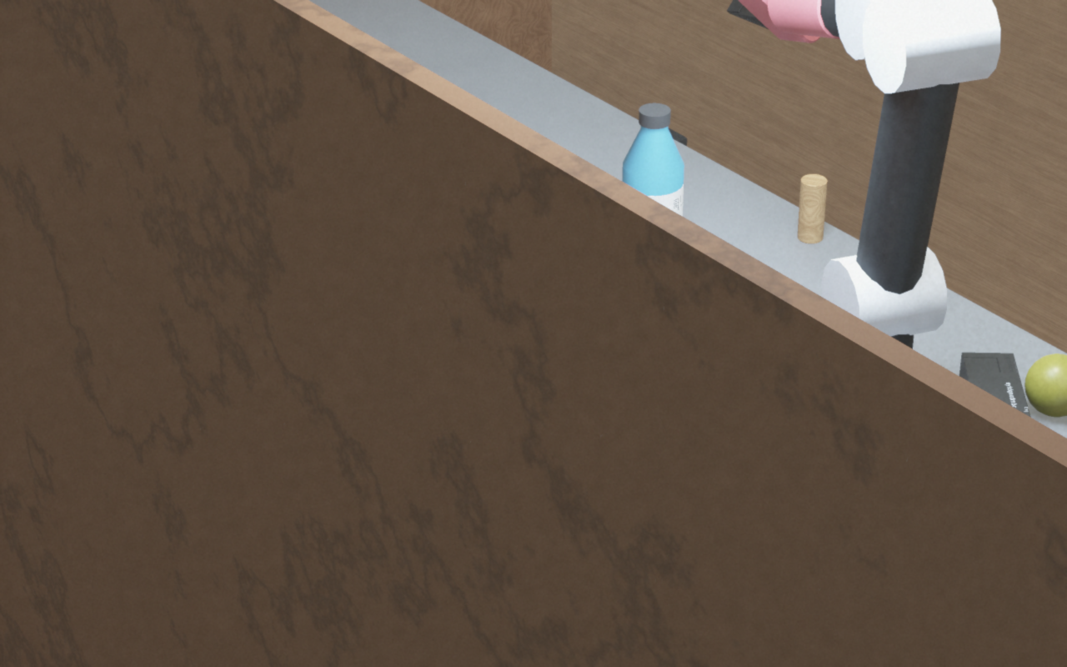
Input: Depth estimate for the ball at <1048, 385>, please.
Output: Approx. 204 cm.
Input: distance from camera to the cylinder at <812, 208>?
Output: Approx. 232 cm.
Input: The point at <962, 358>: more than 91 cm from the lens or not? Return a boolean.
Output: True
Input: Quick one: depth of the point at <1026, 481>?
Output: Approx. 119 cm.
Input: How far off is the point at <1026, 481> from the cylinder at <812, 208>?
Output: Approx. 115 cm.
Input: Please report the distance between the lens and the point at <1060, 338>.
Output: Approx. 393 cm.
